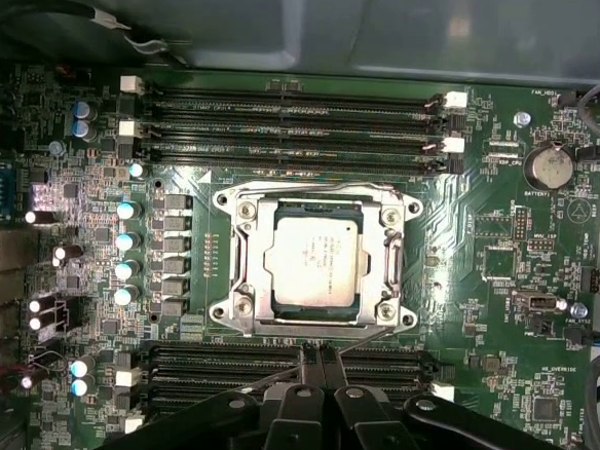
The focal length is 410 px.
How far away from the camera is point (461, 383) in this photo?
208 mm

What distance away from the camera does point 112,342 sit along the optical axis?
0.204 meters

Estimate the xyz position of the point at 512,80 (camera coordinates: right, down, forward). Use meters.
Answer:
(0.104, -0.071, 0.199)

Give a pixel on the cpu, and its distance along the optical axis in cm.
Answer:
(313, 259), 19.6 cm

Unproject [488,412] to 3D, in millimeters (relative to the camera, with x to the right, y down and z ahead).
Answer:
(98, 97, 210)

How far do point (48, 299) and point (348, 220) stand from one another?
152mm

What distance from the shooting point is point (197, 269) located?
0.204 m

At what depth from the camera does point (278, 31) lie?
0.165 m

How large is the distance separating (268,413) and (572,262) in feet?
0.595

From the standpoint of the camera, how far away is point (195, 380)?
0.202 m

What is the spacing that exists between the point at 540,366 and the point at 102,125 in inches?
10.01

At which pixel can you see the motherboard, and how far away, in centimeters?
(486,268), 20.6 centimeters

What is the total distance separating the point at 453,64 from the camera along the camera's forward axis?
0.606 ft

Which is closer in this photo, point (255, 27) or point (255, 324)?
point (255, 27)

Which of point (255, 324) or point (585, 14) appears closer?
point (585, 14)

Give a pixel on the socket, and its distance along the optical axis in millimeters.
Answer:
[237, 268], 201 millimeters

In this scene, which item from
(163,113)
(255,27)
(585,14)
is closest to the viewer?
(585,14)

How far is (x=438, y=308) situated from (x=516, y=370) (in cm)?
5.3

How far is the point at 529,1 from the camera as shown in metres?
0.129

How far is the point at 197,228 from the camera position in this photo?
20.3 cm
